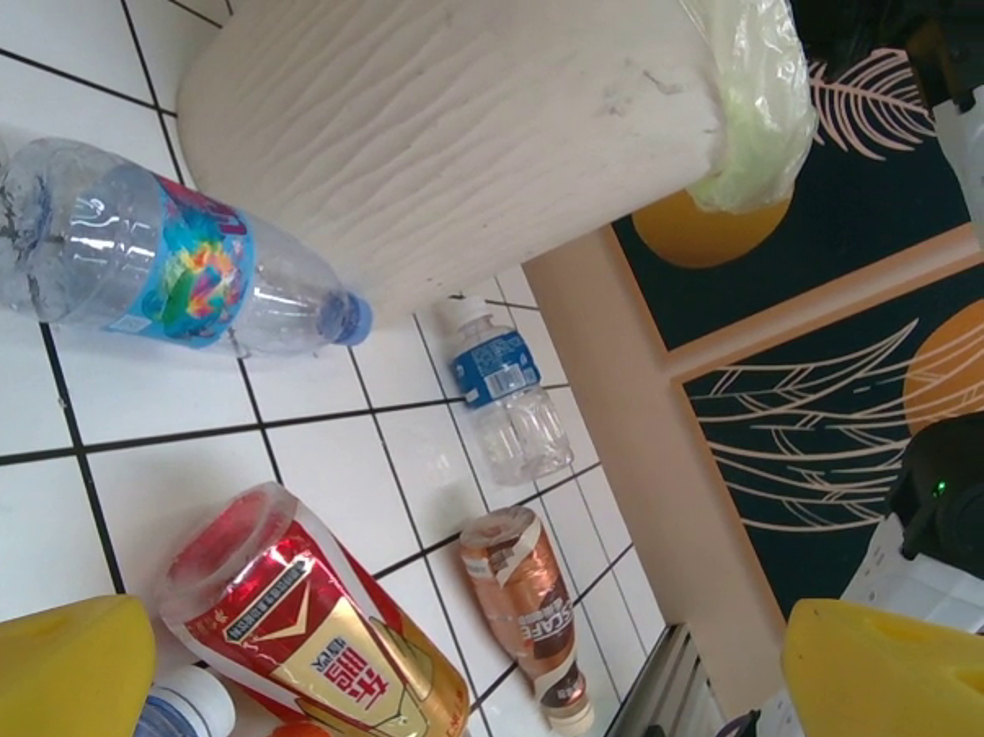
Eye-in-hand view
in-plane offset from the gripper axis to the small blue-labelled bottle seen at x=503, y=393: 3 cm to the right; 15 cm down.
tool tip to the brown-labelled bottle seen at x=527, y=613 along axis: 24 cm.
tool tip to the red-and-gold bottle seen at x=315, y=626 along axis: 11 cm.
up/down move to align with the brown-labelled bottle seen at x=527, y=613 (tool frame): 24 cm down.
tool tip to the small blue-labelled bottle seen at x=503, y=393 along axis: 39 cm.
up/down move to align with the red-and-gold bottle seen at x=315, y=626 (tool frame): 11 cm down.
